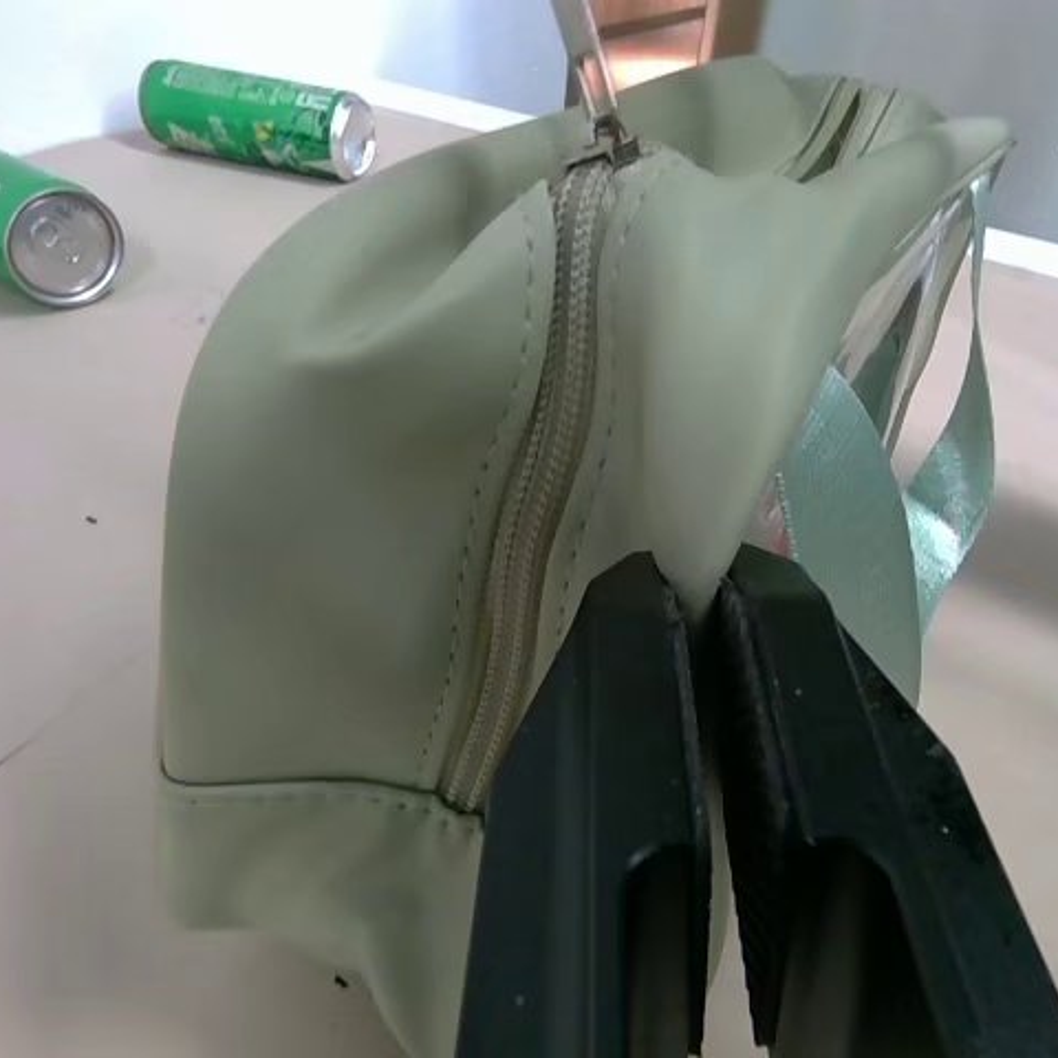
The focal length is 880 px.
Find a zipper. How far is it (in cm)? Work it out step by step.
Pixel: (552, 446)
Opposite edges: (475, 810), (602, 150)
Size in the image = √((602 - 475)² + (810 - 150)²) = 672 px
Real size ≈ 8.6 cm
Depth = focal length · real size / size in the image = 880 · 8.6 / 672 = 11.3 cm
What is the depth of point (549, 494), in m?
0.10
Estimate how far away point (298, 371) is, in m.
0.10
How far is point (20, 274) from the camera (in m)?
0.37
